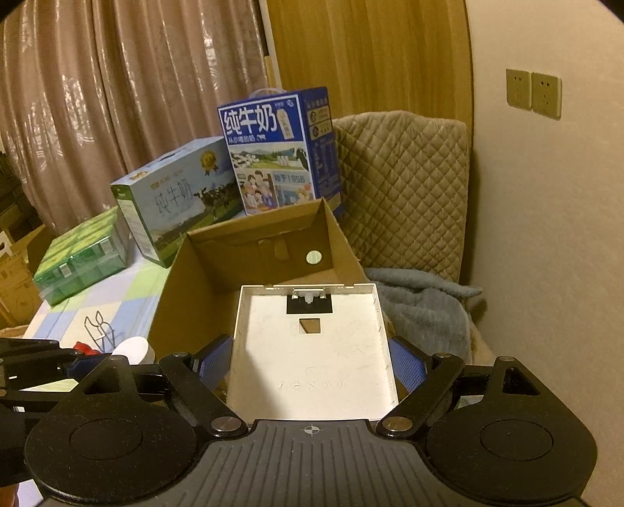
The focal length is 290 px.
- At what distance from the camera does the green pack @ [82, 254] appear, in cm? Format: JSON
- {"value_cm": 52.7}
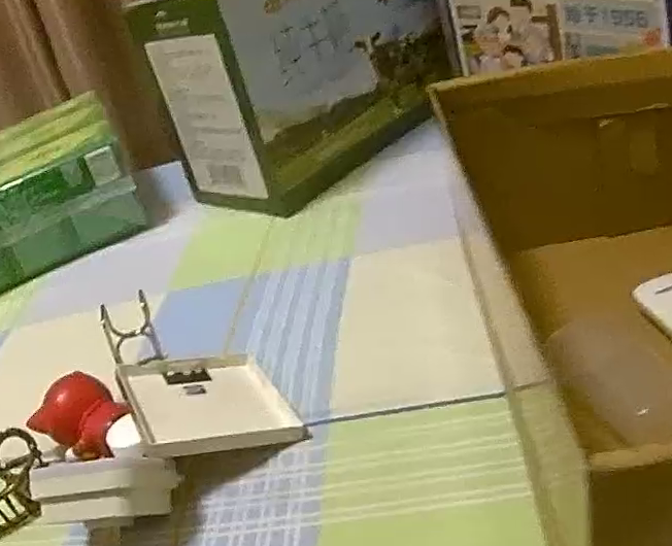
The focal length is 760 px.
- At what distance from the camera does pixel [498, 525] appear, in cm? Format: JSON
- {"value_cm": 32.9}
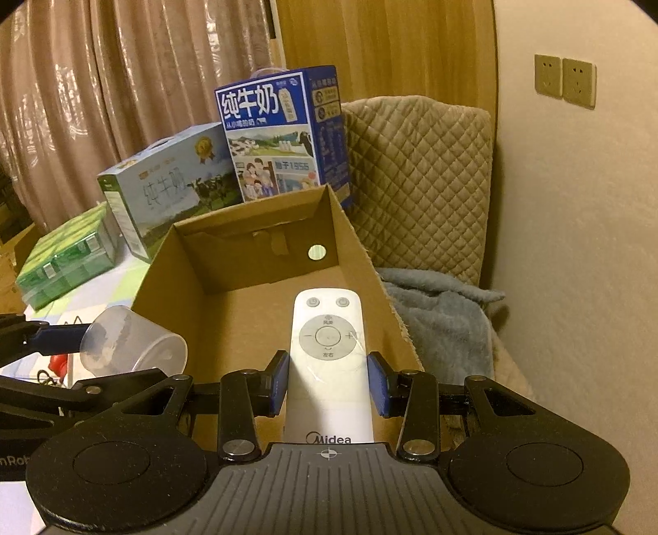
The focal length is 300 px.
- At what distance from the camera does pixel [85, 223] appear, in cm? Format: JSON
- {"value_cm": 55.8}
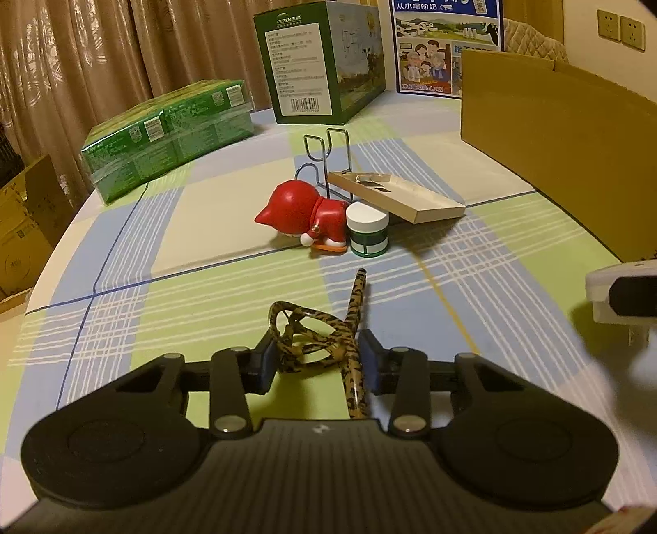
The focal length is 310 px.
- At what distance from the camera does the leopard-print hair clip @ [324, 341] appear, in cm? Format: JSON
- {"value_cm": 14.3}
